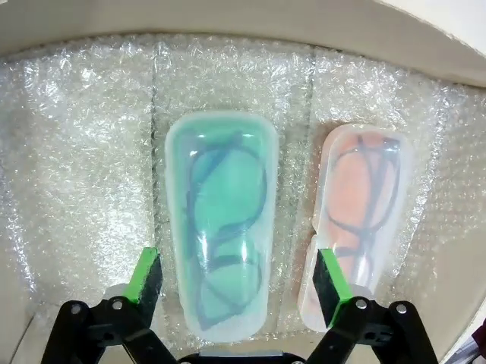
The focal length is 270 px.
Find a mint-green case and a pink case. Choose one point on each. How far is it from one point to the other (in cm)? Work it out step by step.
Mint-green case: at (220, 221), depth ≈ 16.3 cm
Pink case: at (365, 205), depth ≈ 17.0 cm
Gap in the image plane ≈ 9.5 cm
Depth gap = 17.0 − 16.3 = 0.7 cm
Straight-line distance = √(gap in the image plane² + depth gap²) = √(9.5² + 0.7²) = 9.5 cm
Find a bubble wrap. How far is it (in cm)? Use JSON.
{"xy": [83, 174], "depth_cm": 15.6}
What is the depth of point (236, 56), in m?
0.145
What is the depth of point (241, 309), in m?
0.203
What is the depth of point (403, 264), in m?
0.222
